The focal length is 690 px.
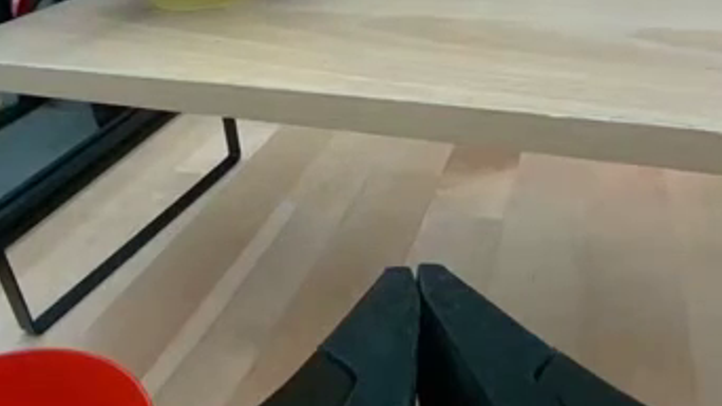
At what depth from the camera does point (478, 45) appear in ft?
0.76

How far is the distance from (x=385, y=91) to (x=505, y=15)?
0.09m

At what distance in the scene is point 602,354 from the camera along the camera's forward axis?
1.042ft

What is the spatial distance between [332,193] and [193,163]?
0.12m

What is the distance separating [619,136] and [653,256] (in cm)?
23.0

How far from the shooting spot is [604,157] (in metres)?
0.18

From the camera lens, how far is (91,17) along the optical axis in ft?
0.96

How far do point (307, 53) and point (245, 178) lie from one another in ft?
0.86

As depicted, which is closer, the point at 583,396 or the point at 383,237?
the point at 583,396

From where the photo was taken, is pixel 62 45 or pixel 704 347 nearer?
pixel 62 45

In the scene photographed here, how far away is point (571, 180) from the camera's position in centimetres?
45.4

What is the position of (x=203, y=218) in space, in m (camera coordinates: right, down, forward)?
(-0.102, 0.010, 0.439)

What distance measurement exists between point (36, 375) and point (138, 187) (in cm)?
23.7

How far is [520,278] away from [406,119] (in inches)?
7.86

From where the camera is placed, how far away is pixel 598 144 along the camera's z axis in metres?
0.18

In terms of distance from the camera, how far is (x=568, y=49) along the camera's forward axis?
0.725ft

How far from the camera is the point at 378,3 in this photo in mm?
286

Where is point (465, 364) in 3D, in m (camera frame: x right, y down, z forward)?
(0.011, 0.017, 0.075)

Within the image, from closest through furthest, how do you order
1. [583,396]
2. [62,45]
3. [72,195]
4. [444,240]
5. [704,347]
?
[583,396] → [62,45] → [704,347] → [444,240] → [72,195]

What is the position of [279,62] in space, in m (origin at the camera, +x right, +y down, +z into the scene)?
(-0.027, -0.047, 0.228)

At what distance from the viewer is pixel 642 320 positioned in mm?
336

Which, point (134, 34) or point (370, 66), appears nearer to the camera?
point (370, 66)

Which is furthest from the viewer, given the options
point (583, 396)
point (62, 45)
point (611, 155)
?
point (62, 45)
